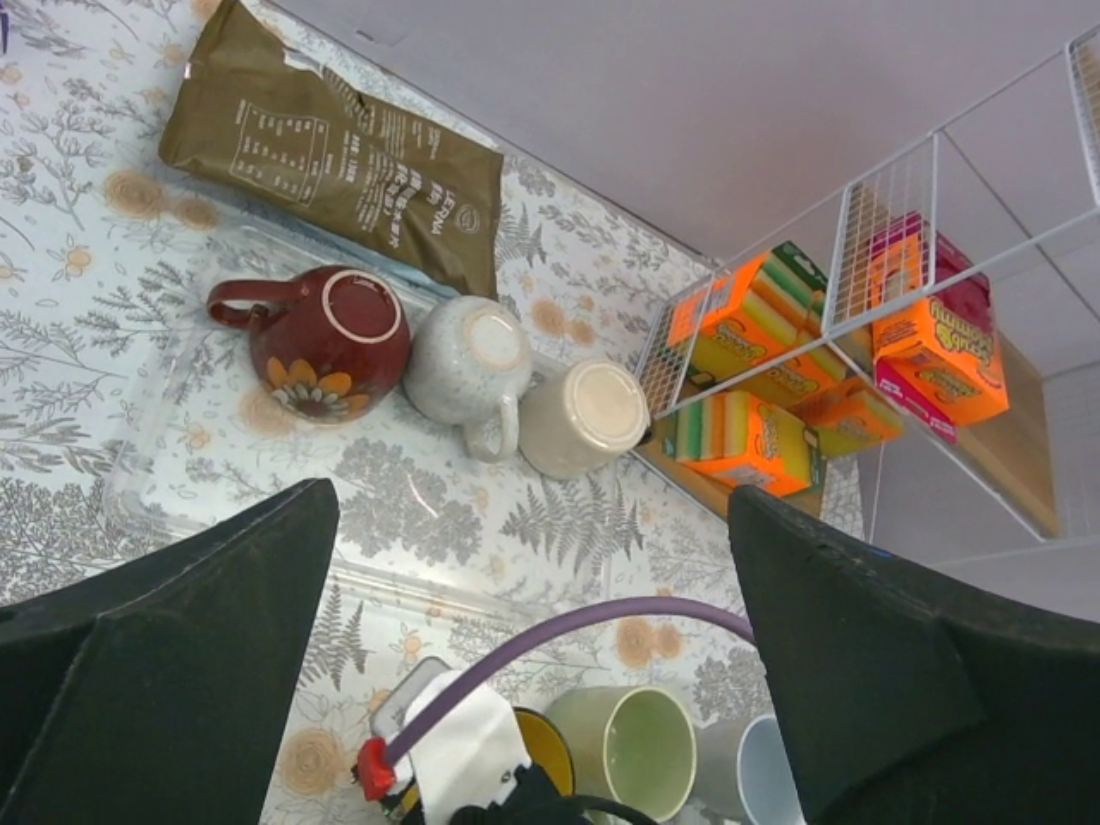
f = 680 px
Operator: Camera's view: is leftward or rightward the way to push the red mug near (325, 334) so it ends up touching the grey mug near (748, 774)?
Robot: Rightward.
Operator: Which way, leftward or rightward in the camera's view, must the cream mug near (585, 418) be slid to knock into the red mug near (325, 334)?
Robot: Leftward.
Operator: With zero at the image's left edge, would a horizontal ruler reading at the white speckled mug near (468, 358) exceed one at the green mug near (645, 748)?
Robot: No.
